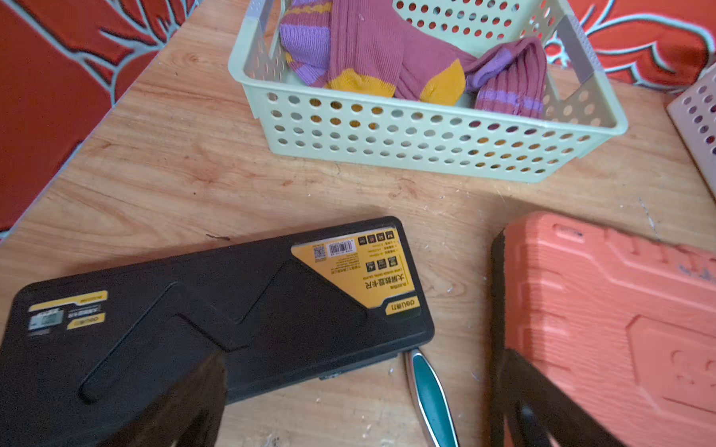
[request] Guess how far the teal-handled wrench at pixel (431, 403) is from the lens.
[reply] ~17.5 cm
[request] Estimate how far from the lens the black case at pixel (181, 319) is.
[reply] ~16.8 cm
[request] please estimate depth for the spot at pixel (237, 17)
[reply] ~32.1 cm
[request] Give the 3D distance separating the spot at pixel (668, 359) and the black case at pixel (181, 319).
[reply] ~28.9 cm
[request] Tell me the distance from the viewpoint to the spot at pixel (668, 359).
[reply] ~15.7 cm
